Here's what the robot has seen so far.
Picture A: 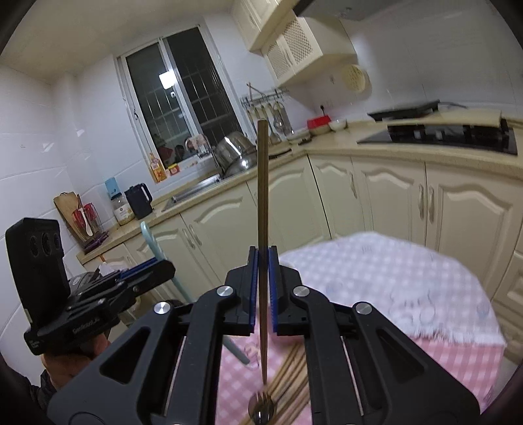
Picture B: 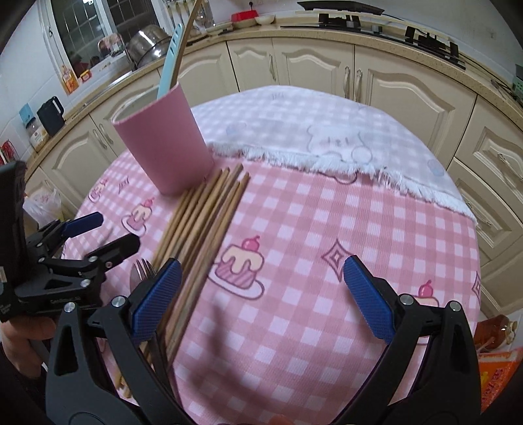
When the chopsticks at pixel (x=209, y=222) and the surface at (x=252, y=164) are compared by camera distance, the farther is the surface at (x=252, y=164).
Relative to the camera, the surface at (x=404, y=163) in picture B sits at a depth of 0.2 m.
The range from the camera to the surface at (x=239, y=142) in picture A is 1.4 m.
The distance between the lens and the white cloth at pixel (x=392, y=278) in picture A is 0.3 m.
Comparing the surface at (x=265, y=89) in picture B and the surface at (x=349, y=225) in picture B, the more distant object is the surface at (x=265, y=89) in picture B.
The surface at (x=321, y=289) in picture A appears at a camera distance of 0.3 m.
